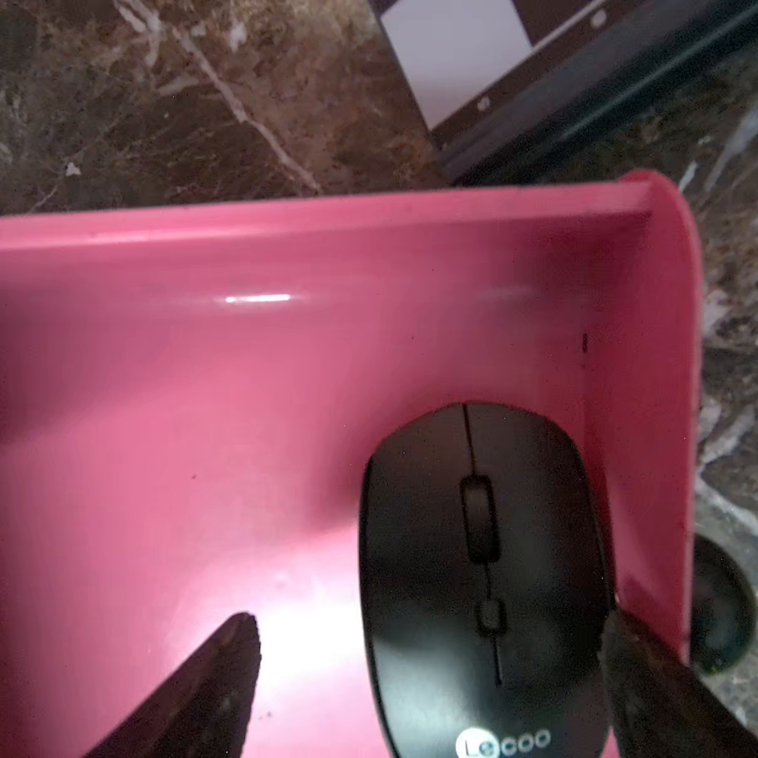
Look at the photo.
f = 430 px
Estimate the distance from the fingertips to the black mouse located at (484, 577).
17 mm
